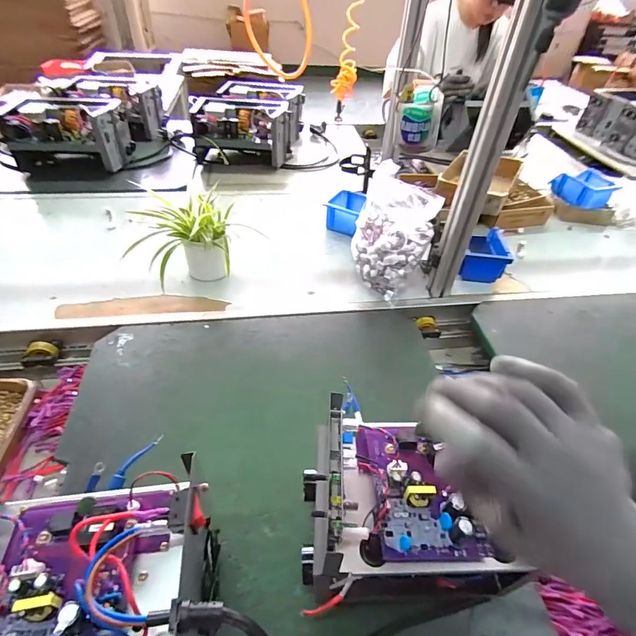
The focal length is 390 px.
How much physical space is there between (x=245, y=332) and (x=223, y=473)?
286 mm

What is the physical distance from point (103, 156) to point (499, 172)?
3.631 ft

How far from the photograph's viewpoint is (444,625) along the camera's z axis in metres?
0.432

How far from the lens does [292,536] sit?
0.480m

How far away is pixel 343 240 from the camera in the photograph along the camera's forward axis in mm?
1020

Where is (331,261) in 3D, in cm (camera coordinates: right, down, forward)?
(3.2, -13.3, 90.4)

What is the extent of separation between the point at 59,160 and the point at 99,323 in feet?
2.431

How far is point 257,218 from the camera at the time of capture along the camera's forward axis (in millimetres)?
1034

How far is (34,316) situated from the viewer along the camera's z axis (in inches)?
28.72

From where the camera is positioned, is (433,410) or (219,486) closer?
(433,410)

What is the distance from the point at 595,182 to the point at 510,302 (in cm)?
63.1

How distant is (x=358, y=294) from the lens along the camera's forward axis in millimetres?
812

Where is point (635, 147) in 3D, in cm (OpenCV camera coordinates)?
(121.9, -65.6, 148.9)

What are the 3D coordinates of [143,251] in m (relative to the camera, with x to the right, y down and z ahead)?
(-0.340, -0.130, 0.753)

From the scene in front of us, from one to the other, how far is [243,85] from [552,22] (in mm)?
1177

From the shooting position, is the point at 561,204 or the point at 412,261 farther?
the point at 561,204

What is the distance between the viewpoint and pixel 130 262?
2.506ft

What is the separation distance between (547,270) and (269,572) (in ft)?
3.221

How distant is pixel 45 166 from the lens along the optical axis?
1167 mm

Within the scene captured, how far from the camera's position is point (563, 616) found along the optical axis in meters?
0.463

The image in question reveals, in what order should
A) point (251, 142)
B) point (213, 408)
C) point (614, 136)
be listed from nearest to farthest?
point (213, 408) → point (251, 142) → point (614, 136)

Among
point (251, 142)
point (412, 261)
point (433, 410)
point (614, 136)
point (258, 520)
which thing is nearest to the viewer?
point (433, 410)

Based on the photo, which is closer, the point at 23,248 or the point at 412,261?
the point at 412,261
